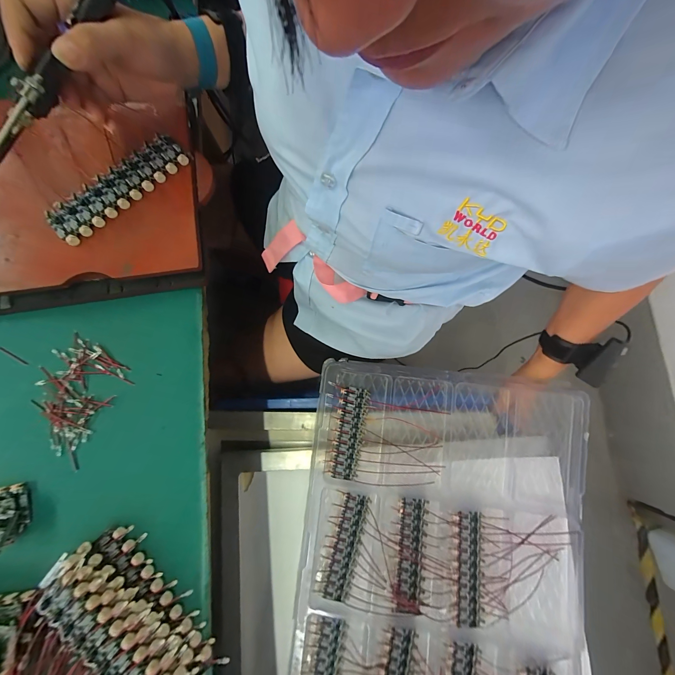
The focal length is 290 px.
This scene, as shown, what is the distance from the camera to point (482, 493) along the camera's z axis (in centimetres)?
43.8

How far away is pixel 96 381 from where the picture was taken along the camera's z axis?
12.51 inches

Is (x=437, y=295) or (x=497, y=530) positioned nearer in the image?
(x=437, y=295)

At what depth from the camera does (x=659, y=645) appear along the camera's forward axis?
2.818 feet

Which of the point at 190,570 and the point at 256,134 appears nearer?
the point at 190,570

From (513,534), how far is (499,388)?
210mm

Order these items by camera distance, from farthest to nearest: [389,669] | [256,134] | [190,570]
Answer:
[256,134] → [389,669] → [190,570]

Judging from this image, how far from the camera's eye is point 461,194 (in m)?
0.186

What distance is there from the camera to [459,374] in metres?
0.455

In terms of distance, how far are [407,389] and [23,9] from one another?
53.8 centimetres

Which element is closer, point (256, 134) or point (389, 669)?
point (389, 669)

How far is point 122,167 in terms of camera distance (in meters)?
0.310

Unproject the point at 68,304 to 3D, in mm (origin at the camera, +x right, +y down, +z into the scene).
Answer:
(-300, -37, 318)

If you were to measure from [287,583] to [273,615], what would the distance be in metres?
0.047

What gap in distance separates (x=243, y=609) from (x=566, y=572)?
0.481 m

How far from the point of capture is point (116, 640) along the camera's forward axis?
0.256 metres

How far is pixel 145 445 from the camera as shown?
315 millimetres

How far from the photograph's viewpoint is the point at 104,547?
28.9 cm

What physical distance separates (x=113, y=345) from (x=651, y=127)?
1.474 ft

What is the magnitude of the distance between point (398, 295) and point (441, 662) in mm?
520

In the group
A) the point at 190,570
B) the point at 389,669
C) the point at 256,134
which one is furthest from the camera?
the point at 256,134

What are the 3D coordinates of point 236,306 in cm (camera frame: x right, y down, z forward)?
(-19.5, -5.9, 55.0)

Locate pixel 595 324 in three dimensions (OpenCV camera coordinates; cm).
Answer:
(34.9, -1.8, 38.6)
